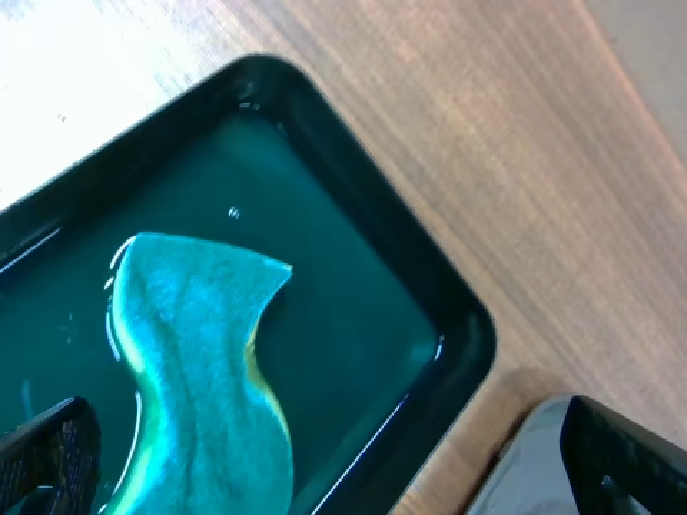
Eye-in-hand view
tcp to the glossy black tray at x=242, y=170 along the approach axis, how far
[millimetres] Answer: Approximately 155 mm.
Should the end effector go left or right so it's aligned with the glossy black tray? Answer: Left.
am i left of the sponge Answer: No.
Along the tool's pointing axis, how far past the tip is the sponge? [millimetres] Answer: Approximately 87 mm.
